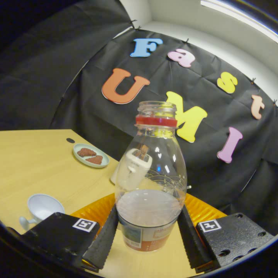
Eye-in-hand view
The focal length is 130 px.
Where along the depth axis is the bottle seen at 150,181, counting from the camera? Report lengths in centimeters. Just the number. 8.6
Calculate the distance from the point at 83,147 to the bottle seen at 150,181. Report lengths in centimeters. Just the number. 69.7
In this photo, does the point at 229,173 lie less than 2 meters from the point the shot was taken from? Yes.
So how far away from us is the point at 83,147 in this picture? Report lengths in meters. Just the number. 0.696
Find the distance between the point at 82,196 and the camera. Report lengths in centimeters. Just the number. 36.7
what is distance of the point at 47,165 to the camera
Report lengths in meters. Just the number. 0.408
